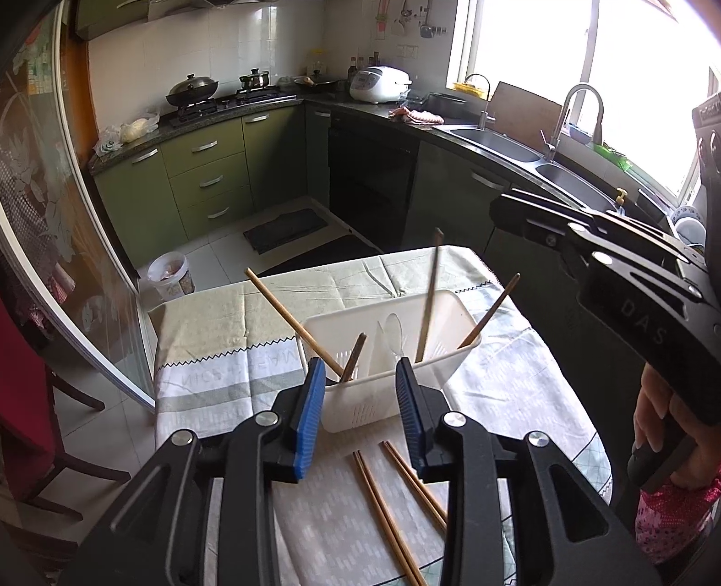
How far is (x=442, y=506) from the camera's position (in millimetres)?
241

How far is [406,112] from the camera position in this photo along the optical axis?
93.0 centimetres

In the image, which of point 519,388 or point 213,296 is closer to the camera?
point 519,388

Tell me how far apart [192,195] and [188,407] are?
1.439m

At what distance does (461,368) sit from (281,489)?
281 mm

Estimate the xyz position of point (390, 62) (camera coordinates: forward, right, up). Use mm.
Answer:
(1350, 190, 1469)

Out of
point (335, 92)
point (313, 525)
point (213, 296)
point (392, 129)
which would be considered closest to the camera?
point (313, 525)

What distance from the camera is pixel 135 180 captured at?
1017mm

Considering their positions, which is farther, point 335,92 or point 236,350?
point 335,92

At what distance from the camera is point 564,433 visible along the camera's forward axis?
0.293 m

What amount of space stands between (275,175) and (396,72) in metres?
0.964

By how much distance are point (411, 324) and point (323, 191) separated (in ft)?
5.326

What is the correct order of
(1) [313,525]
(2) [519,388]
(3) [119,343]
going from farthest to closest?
(3) [119,343] → (2) [519,388] → (1) [313,525]

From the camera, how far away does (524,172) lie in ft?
2.413

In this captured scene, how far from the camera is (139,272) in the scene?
53.14 inches

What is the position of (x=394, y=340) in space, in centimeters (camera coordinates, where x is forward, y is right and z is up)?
(25.8, 3.2, -4.4)

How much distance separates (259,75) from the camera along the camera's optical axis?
4.183ft

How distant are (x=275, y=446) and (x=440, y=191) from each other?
109.0 centimetres

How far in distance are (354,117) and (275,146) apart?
585mm

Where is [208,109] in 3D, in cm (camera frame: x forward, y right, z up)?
(118.6, -86.8, 105.3)

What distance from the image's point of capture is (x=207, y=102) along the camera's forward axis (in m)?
1.219

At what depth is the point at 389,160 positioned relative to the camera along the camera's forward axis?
1.135m

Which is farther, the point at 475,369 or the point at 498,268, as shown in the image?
the point at 498,268
